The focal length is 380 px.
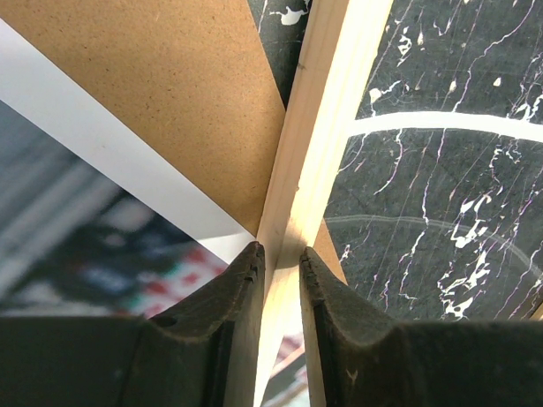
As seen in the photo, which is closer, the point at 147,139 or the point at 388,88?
the point at 147,139

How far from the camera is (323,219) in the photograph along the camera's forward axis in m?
0.17

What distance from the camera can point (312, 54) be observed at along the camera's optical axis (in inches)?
4.84

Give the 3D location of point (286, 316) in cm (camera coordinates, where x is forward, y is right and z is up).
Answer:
(16.8, 0.7, -5.0)

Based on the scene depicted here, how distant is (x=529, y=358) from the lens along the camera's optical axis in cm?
3.1

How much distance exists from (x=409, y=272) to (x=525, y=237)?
10.4 cm

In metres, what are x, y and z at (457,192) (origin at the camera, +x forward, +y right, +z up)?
(0.205, 0.102, 0.006)

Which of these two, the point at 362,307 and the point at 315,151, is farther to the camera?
the point at 315,151

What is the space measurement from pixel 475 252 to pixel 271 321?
0.526 ft

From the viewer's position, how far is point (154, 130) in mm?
122

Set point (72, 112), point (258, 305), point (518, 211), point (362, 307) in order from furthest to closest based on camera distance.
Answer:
point (518, 211)
point (258, 305)
point (72, 112)
point (362, 307)

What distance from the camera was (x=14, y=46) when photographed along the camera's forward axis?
97 millimetres

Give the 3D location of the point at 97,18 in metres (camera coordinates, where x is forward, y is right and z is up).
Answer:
(0.100, -0.045, 0.048)

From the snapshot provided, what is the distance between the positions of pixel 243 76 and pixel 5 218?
8.6 centimetres

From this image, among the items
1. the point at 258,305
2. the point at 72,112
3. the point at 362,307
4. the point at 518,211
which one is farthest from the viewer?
the point at 518,211

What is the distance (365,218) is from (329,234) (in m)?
0.02

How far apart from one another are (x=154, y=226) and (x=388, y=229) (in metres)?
0.12

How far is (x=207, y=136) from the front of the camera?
0.13 m

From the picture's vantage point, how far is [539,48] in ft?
0.55

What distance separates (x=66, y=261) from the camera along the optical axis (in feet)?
0.45

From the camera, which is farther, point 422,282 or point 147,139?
point 422,282

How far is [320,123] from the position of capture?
4.92 inches

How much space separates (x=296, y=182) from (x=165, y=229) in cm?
5.2
